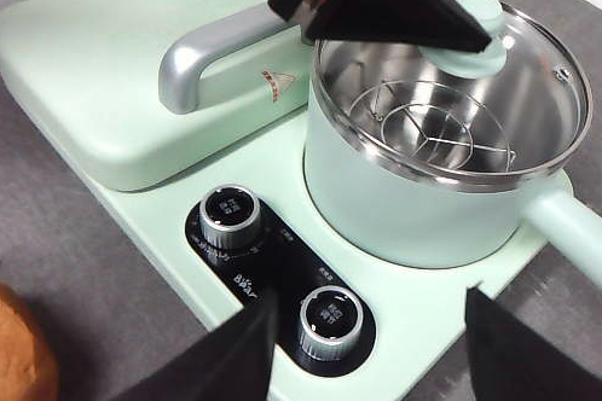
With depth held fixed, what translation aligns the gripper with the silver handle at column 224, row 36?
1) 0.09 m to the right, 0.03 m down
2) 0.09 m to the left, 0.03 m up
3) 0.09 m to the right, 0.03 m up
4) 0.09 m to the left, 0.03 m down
2
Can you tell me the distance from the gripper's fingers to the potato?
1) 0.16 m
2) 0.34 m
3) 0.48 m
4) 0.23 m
4
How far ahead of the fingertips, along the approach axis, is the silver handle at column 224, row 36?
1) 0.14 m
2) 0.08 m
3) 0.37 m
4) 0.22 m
4
